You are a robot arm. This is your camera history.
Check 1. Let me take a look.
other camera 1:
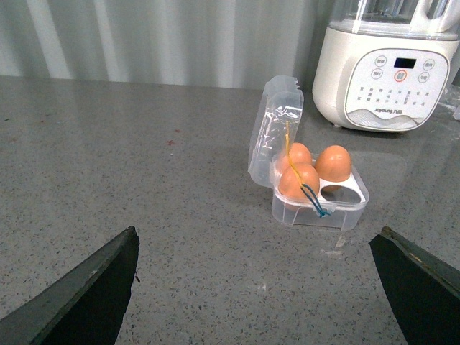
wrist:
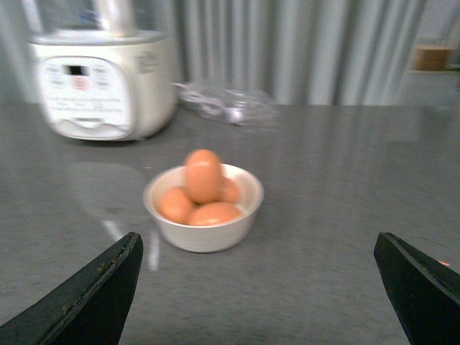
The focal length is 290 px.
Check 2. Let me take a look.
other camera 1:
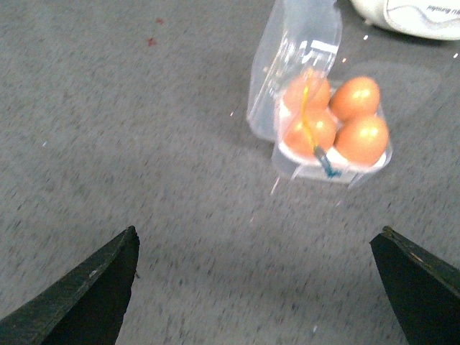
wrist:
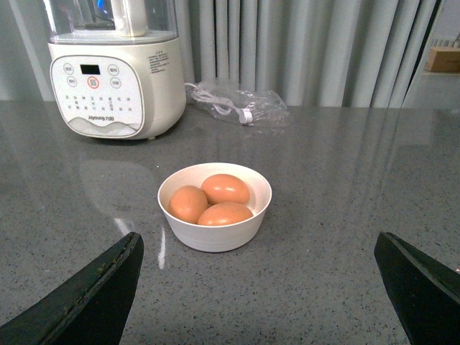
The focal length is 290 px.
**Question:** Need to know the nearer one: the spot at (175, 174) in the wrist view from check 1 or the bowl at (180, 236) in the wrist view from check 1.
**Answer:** bowl at (180, 236) in the wrist view from check 1

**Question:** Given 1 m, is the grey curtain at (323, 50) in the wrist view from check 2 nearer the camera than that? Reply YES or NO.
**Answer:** YES

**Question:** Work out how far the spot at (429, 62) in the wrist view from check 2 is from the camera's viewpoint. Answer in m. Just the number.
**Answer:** 0.668

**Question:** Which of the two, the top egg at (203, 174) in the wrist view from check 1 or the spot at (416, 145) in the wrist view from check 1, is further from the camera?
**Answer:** spot at (416, 145) in the wrist view from check 1

